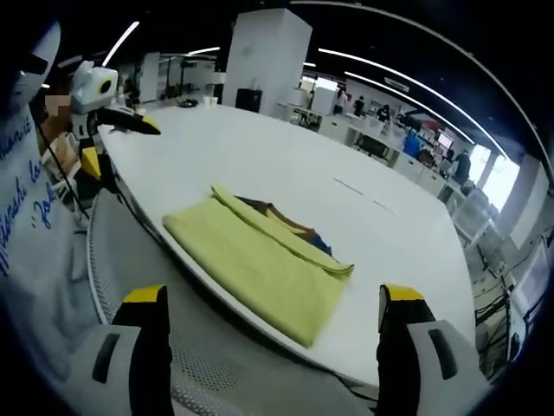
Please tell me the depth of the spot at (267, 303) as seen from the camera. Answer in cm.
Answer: around 26.4 cm
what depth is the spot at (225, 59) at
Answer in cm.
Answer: around 250.4 cm
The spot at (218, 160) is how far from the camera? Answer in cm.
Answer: around 60.4 cm
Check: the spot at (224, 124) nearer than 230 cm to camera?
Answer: yep
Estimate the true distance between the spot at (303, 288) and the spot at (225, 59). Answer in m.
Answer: around 3.798 m
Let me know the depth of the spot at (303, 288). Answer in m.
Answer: around 0.296 m
